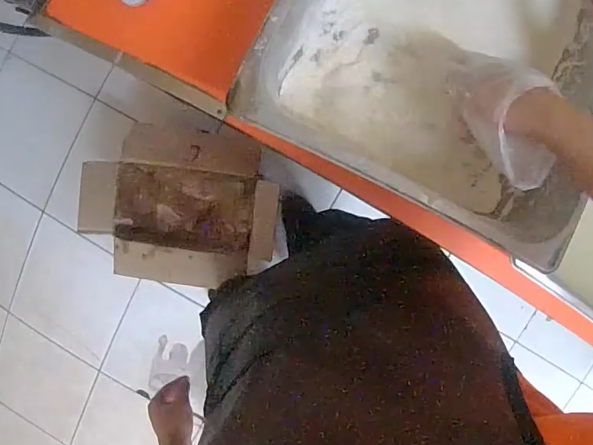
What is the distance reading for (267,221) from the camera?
1113 millimetres

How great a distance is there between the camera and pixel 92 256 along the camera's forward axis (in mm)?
1400

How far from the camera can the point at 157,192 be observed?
1163 millimetres

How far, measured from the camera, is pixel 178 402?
0.651m

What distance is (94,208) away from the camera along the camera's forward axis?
3.721ft

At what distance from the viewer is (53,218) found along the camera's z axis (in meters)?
1.383

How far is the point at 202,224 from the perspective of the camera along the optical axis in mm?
1191

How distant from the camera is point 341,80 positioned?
49.2cm

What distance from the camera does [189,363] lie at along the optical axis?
2.563 ft
